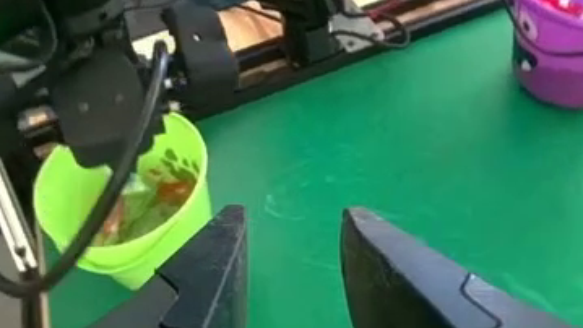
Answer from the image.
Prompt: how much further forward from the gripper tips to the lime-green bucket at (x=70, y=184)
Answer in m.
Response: 0.334

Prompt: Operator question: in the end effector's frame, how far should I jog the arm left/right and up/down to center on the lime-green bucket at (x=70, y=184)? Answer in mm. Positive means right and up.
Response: -178, -141

